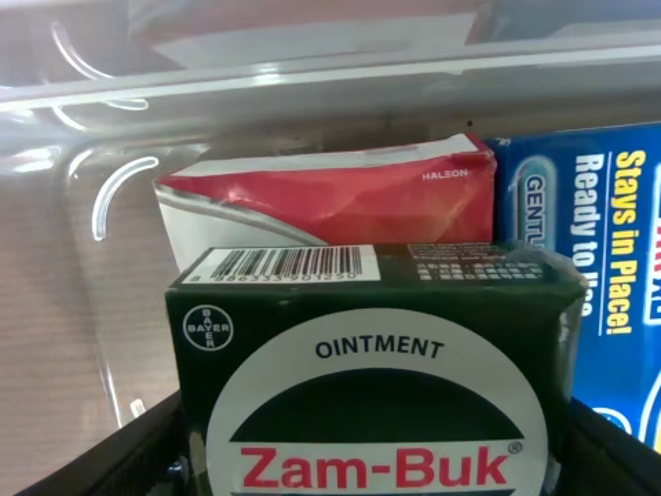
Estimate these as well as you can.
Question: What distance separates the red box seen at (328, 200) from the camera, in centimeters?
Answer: approx. 8.9 centimeters

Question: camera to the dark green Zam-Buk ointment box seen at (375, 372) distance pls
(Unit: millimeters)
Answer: approx. 66 millimeters

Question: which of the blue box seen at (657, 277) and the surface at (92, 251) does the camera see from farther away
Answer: the surface at (92, 251)

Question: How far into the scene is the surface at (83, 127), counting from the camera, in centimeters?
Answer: approx. 13.0 centimeters

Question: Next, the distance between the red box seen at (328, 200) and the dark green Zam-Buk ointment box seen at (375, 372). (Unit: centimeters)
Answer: approx. 3.7 centimeters

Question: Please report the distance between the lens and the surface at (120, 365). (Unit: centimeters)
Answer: approx. 14.9 centimeters

